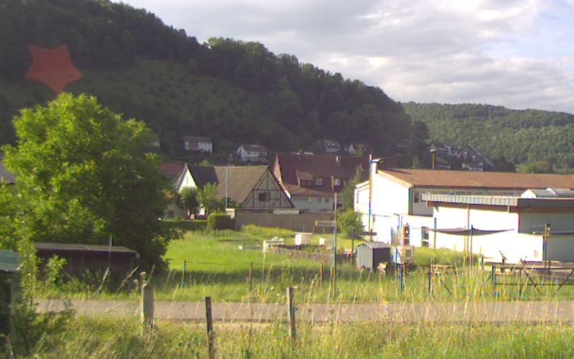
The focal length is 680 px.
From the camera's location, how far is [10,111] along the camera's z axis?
114 ft

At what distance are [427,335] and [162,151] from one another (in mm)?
29691

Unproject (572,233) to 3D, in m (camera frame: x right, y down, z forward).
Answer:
(22.68, 4.09, 51.82)

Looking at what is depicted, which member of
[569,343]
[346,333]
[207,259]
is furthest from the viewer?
[207,259]

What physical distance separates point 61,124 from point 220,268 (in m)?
10.6

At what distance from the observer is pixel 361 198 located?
260 ft

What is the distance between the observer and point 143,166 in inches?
1335

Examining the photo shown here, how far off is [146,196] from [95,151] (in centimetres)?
349

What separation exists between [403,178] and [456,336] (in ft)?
208

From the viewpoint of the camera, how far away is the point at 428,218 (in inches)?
2558

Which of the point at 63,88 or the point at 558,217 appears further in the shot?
the point at 558,217

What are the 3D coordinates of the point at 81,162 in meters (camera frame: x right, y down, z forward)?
(-9.26, -0.69, 32.40)

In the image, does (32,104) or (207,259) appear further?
(207,259)

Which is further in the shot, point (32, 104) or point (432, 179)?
point (432, 179)

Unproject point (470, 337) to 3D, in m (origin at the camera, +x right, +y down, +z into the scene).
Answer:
(2.02, 1.68, 7.25)

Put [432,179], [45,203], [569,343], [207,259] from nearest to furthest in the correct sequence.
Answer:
[569,343] < [45,203] < [207,259] < [432,179]

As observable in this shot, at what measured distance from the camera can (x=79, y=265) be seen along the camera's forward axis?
23704 millimetres

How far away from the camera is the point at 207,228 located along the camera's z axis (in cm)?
7548

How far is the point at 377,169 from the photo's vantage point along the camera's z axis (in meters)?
75.7

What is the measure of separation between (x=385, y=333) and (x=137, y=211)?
2741 cm

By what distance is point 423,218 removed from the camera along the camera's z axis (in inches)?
2584

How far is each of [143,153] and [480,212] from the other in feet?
102

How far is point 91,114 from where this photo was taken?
36.1 meters
